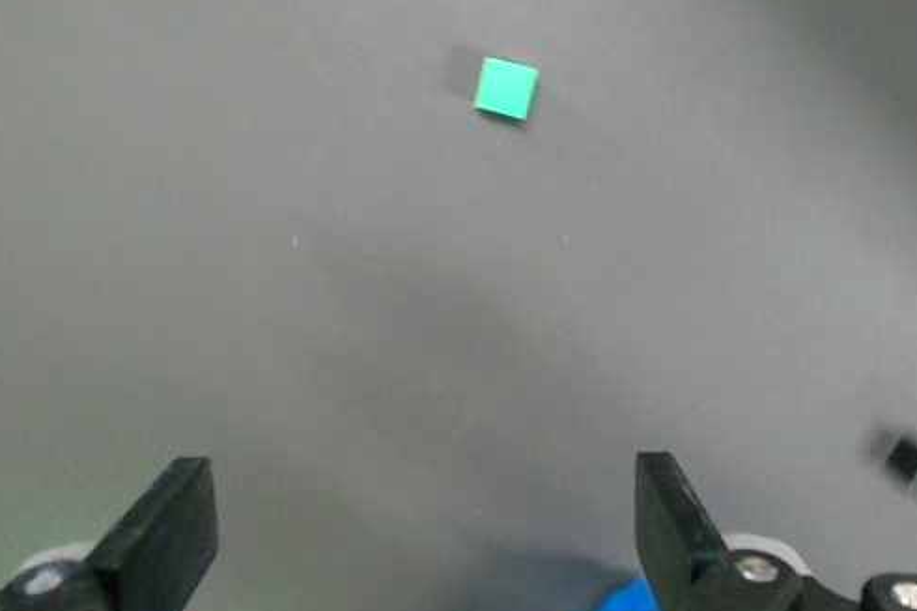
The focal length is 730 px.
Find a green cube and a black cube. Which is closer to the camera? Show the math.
Green cube: at (505, 86), depth ≈ 53.1 cm
Black cube: at (916, 462), depth ≈ 60.1 cm
Comparison: 53.1 < 60.1
Closer: green cube
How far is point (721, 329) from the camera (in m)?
0.581
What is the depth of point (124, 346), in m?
0.595
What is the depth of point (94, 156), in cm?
56.2
